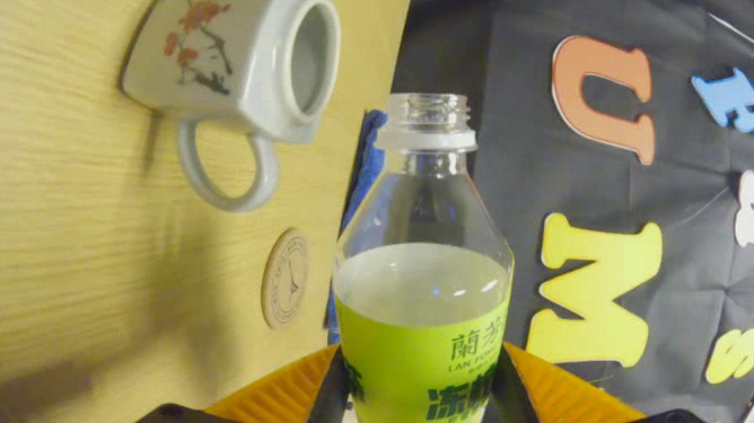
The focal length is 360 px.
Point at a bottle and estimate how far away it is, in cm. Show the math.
Pixel: (422, 253)
Endpoints: (335, 274), (508, 297)
Apparent size = √((508 - 335)² + (297 - 274)²) = 175 px
True size ≈ 5.5 cm
Distance = focal length · true size / apparent size = 360 · 5.5 / 175 = 11.3 cm
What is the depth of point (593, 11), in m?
0.755
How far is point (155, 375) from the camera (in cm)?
9.4
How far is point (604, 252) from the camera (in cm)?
65.6
